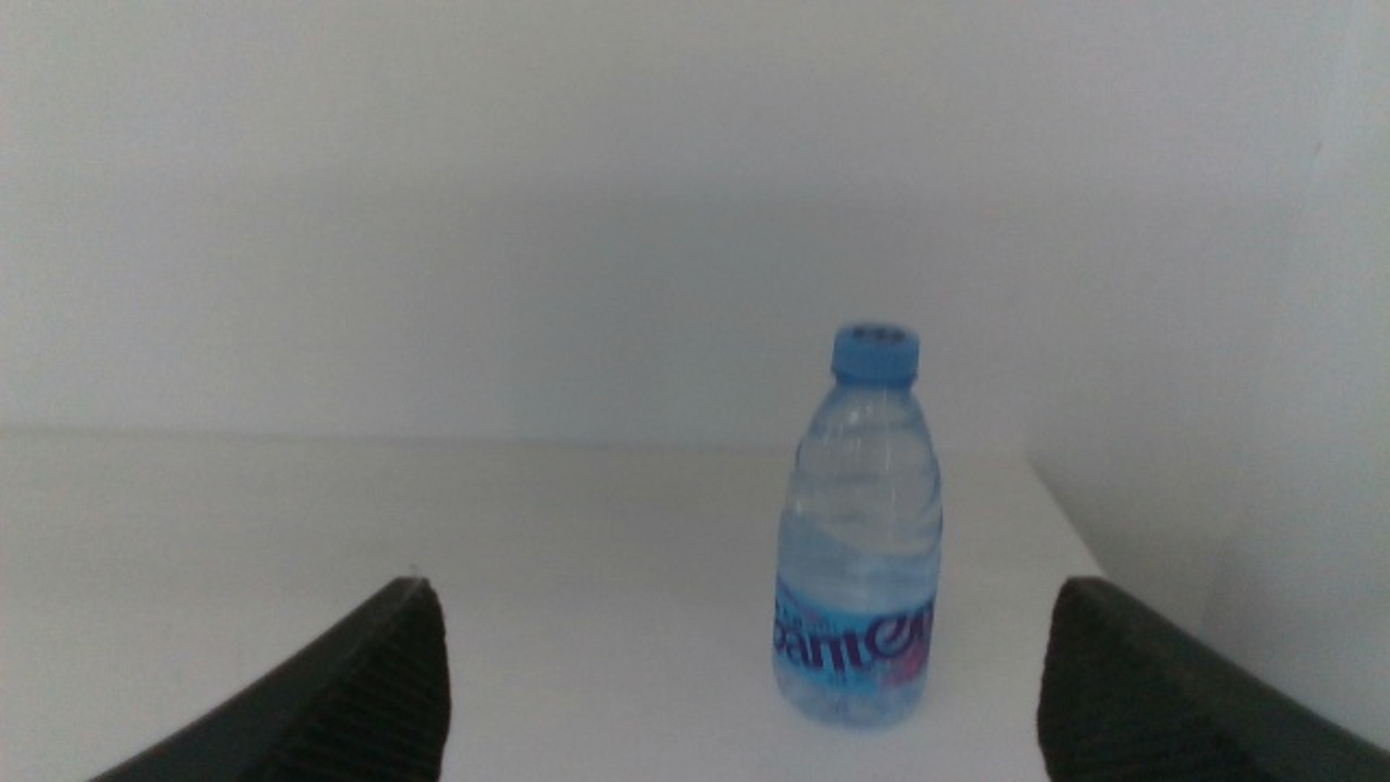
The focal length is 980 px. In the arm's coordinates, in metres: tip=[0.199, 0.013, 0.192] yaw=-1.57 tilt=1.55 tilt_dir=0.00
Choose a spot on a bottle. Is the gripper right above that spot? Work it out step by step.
Bottle: pixel (861, 513)
Where the gripper would land: below the image
Error right in the image ≈ 0.060 m
Error up in the image ≈ 0.230 m
Image right, in the arm's axes = (cos(yaw), sin(yaw)) = (cos(-1.57), sin(-1.57)) = (0.001, -1.000)
Image up, in the arm's axes = (-sin(yaw), cos(yaw)) = (1.000, 0.001)
Move = error right · image right + error up · image up = 0.060 · (0.001, -1.000) + 0.230 · (1.000, 0.001) = (0.230, -0.060) m
Goal = tip + move = (0.199, 0.013) + (0.230, -0.060) = (0.429, -0.047) m
Length of the move = √(0.230² + (-0.060)²) = 0.238 m
Lined up (within 0.02 m)? 0.238 ≥ 0.02, so no
